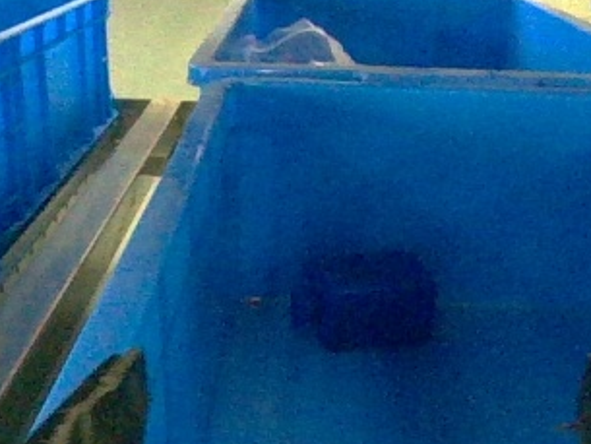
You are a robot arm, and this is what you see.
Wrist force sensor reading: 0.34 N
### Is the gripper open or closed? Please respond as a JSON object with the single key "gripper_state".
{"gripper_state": "open"}

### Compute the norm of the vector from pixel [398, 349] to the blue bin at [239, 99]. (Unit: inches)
Approximately 7.4 inches

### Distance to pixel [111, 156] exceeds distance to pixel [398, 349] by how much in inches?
Approximately 12.3 inches

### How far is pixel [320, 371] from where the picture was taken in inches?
Approximately 18.7 inches

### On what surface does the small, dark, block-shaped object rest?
The floor of a blue plastic bin

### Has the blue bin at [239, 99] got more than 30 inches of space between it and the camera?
No

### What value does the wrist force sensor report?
The wrist force sensor reports 0.34 N.

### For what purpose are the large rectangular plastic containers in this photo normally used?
Storing and transporting items

